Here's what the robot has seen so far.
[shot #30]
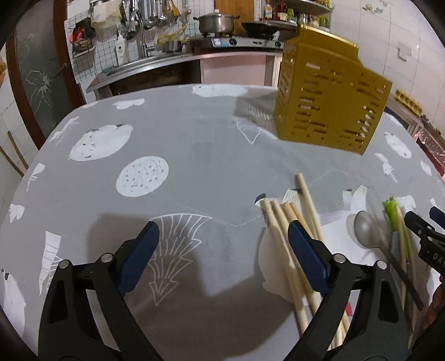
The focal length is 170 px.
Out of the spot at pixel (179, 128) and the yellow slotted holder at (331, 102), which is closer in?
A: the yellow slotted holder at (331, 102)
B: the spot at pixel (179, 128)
A
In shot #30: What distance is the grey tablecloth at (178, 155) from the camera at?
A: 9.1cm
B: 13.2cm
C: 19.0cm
C
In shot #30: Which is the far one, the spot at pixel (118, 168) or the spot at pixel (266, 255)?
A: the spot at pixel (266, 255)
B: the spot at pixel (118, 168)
B
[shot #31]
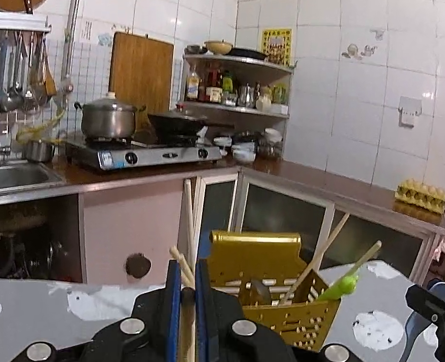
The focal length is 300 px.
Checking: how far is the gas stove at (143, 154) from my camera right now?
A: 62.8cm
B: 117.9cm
B
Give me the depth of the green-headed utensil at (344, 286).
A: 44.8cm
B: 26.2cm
B
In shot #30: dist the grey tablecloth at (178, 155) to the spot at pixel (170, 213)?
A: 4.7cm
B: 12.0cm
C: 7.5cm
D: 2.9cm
C
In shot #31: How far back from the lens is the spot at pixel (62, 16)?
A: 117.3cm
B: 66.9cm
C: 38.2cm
A
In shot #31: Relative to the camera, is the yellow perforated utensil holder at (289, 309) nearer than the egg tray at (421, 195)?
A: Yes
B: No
A
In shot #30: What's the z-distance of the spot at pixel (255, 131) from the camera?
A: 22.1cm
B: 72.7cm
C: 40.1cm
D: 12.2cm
A
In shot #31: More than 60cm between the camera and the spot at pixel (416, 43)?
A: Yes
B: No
A
